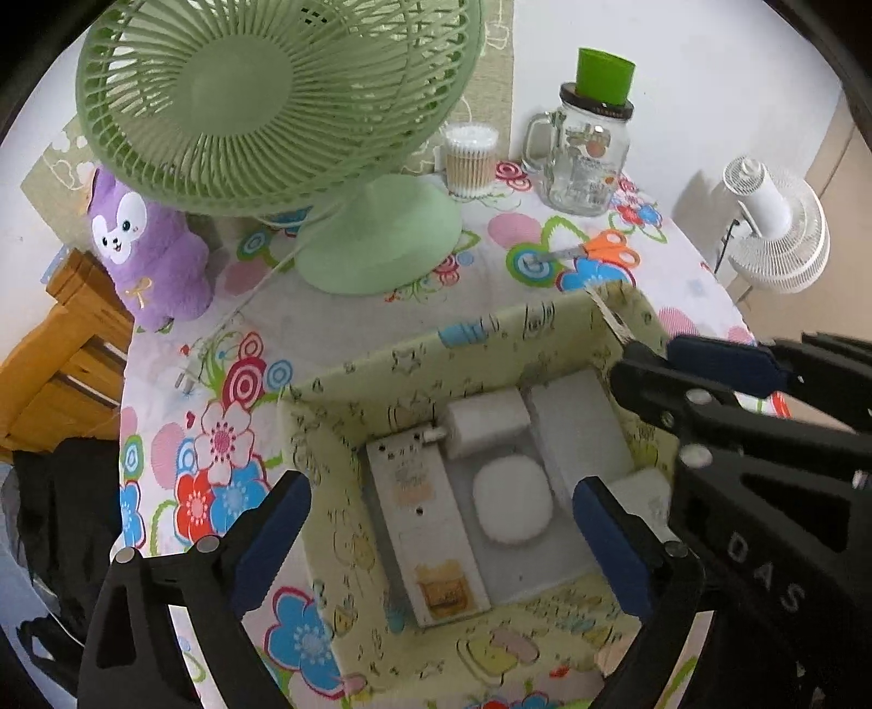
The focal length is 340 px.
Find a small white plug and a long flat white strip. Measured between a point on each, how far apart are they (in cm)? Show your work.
Small white plug: at (486, 420), depth ≈ 18.8 cm
Long flat white strip: at (420, 524), depth ≈ 18.5 cm
Difference in the image plane ≈ 7.3 cm
Depth difference = 18.8 − 18.5 = 0.3 cm
Distance = √(difference in the image plane² + depth difference²) = √(7.3² + 0.3²) = 7.3 cm
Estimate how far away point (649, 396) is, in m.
0.097
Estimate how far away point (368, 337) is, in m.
0.272
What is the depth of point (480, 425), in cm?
18.6
